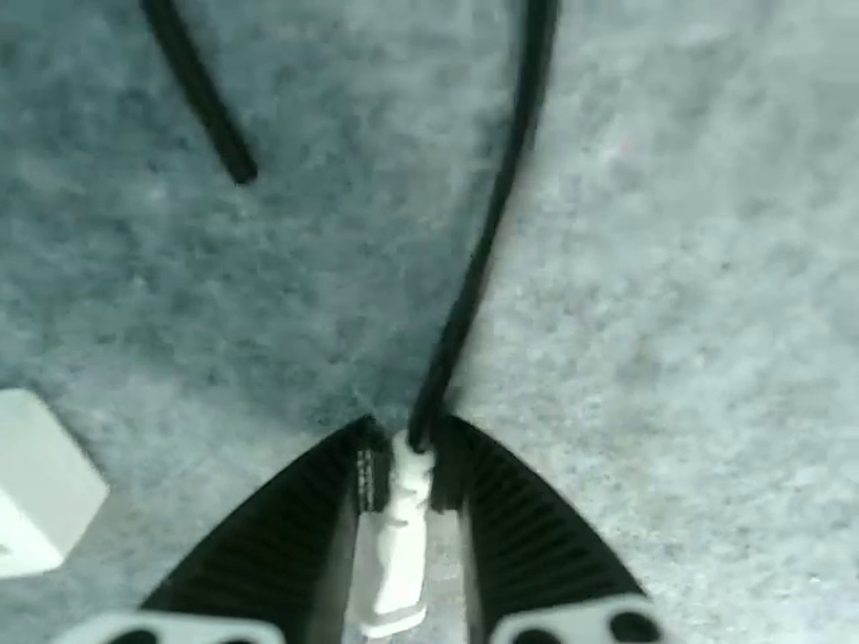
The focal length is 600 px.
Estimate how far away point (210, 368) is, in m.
0.106
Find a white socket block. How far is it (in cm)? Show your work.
Pixel: (51, 489)
Opposite edges: (53, 416), (53, 568)
Size in the image = 568 - 416 = 152 px
Actual size ≈ 2.6 cm
Distance = focal length * actual size / size in the image = 600 * 2.6 / 152 = 10.3 cm
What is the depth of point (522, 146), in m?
0.083
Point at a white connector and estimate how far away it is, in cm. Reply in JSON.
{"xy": [385, 603], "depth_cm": 12.7}
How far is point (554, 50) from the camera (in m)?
0.078
